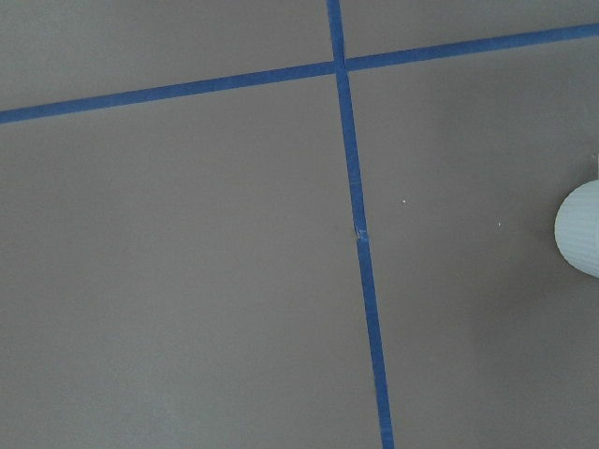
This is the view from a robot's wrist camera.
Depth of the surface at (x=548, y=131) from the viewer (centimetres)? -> It's roughly 34.3 cm from the lens.
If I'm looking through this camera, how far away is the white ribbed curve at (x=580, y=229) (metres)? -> Approximately 0.318 m.
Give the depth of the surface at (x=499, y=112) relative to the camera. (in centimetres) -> It's about 34.3 cm away.
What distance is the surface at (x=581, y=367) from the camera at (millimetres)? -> I'd say 356 mm.
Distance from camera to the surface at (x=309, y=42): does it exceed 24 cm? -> Yes.
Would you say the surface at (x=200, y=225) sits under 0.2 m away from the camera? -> No.
